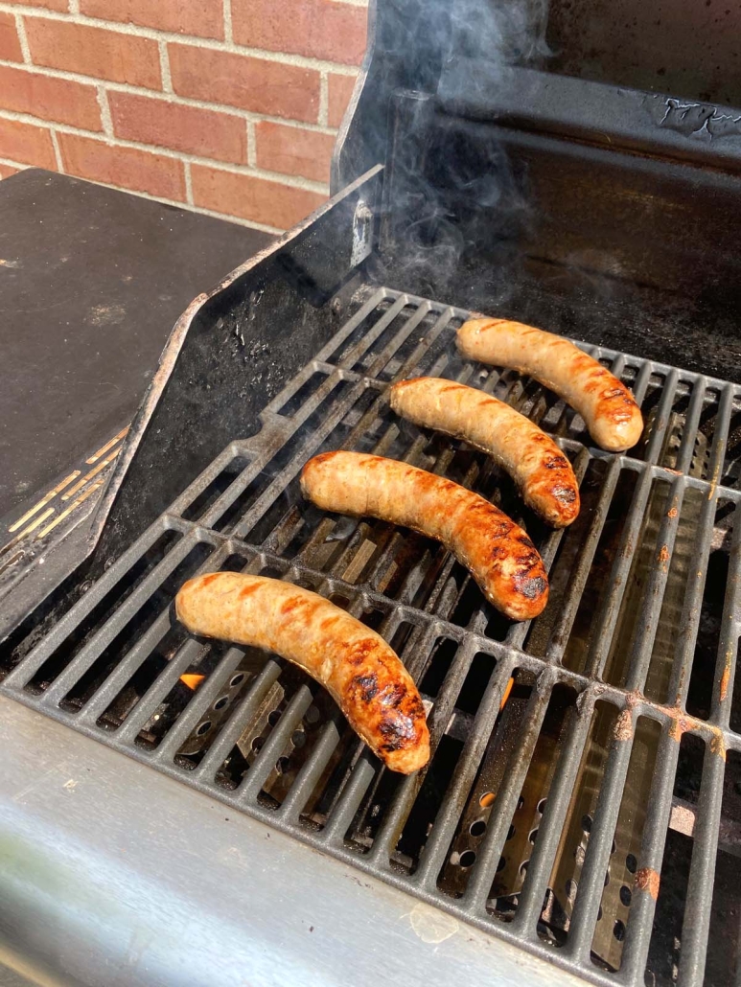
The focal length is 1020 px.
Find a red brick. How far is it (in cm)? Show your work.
Position in the image: (245, 82)
Endpoints: (170, 64), (318, 100)
Size in pixels = sqrt((318 - 170)^2 + (100 - 64)^2) = 152 px
Physical size: about 16.3 cm
Distance = focal length * physical size / size in pixels = 1020 * 16.3 / 152 = 109.4 cm
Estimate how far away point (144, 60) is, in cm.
113.7
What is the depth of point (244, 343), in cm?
70.0
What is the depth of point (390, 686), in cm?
52.8
